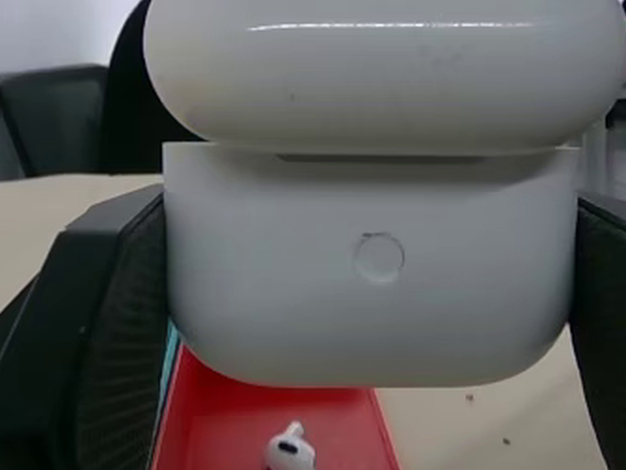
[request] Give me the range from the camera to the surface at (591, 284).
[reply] 0.088 m
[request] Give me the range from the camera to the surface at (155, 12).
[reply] 0.078 m
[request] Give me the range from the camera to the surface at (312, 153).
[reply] 0.085 m
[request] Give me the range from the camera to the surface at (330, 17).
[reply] 0.074 m
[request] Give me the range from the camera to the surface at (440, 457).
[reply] 0.294 m
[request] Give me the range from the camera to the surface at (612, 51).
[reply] 0.075 m
